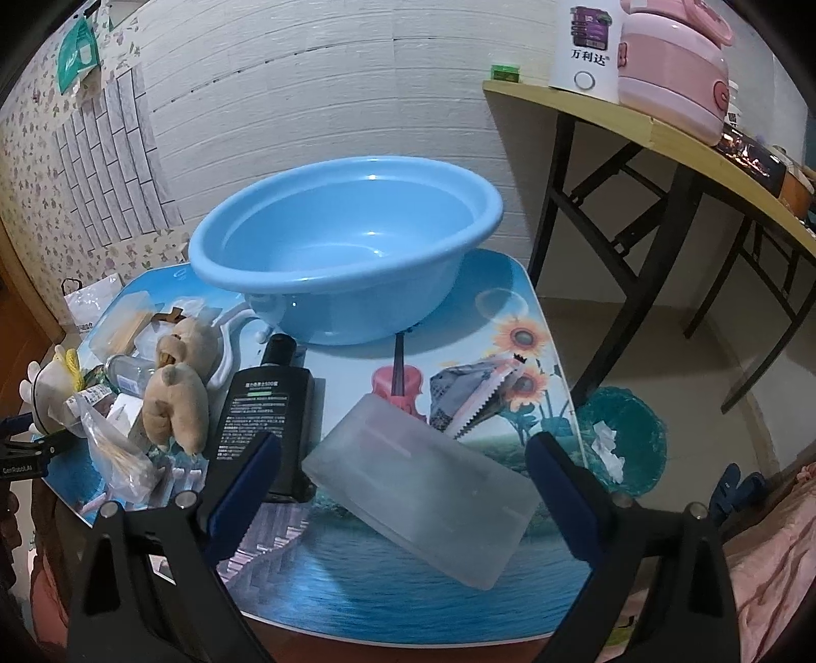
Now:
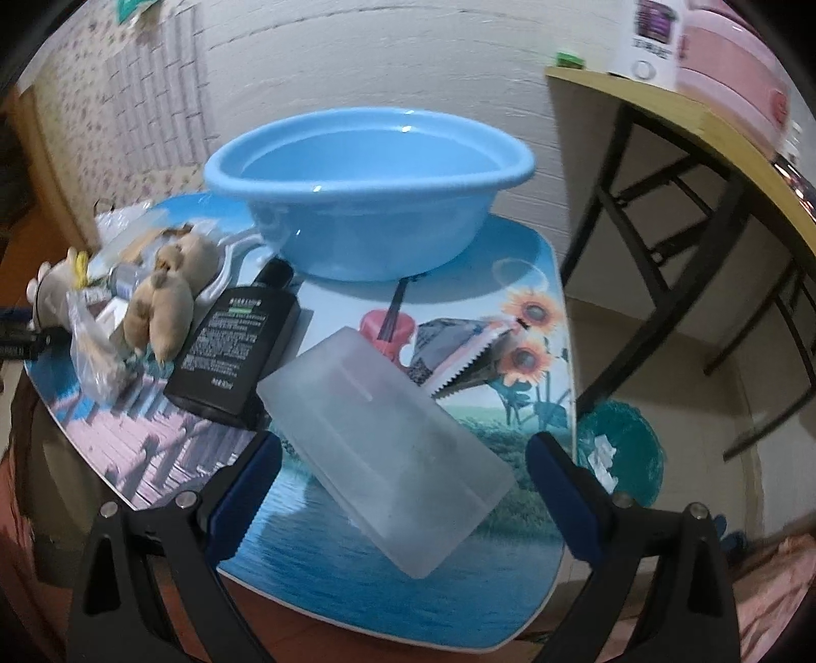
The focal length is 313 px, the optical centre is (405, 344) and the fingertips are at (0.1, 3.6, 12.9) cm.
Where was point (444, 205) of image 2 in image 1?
[432, 269]
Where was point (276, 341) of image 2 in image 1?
[303, 417]
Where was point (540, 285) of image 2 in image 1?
[521, 310]
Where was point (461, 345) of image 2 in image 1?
[473, 391]
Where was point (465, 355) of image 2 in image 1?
[478, 399]
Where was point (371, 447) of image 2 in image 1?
[421, 496]
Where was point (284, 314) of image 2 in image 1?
[303, 390]
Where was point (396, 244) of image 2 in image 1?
[389, 306]
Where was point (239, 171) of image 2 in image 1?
[220, 251]
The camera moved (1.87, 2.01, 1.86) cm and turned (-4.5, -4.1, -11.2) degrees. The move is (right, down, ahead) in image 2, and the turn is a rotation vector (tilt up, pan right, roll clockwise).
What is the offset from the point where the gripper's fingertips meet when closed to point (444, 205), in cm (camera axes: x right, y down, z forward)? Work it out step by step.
Same point in image 1: (432, 269)
Lens distortion: too large to triangulate
Depth ~ 16.3 cm
Right of the camera ~ 2.2 cm
Down from the camera ~ -7.8 cm
Offset = (right, down, depth) - fingertips = (2.2, -7.8, 16.3) - (0.1, 3.6, 12.9) = (2.1, -11.4, 3.4) cm
Between the fingers? no
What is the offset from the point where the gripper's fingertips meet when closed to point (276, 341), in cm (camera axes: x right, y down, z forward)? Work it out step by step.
Same point in image 1: (303, 417)
Lens distortion: small
Corrected for the turn = (303, 417) rotated by (4.5, 4.1, 11.2) degrees = (319, 372)
Parallax in x = 319 - 276 = 43 px
Pixels from centre = 319 - 405 = -86 px
Depth = (focal length * move right - pixels from centre * move ahead) / parallax = (313 * 1.87 - (-86) * 1.86) / 43 = (585.31 - (-159.96)) / 43 = 745.27 / 43 = 17.3 cm
Right of the camera ~ -7.6 cm
Down from the camera ~ -0.2 cm
Offset = (right, down, depth) - fingertips = (-7.6, -0.2, 17.3) - (0.1, 3.6, 12.9) = (-7.7, -3.8, 4.4) cm
Between the fingers? no
